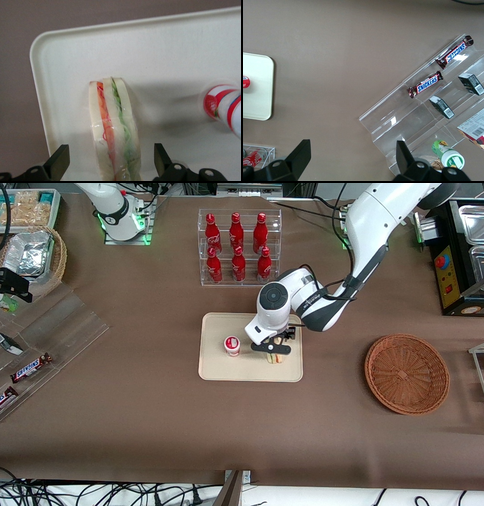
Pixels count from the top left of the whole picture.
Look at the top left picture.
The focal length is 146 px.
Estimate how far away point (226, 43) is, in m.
0.188
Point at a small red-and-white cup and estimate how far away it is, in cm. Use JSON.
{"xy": [222, 105], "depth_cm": 16.3}
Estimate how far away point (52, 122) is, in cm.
22.1
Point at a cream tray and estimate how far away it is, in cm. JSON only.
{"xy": [169, 56], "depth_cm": 19.6}
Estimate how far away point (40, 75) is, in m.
0.209
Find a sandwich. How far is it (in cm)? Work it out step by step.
Position in the image: (115, 128)
Endpoints: (92, 134), (136, 127)
Size in pixels = sqrt((136 - 92)^2 + (134 - 127)^2) = 45 px
Real size ≈ 4.5 cm
Depth = focal length * real size / size in pixels = 146 * 4.5 / 45 = 14.6 cm
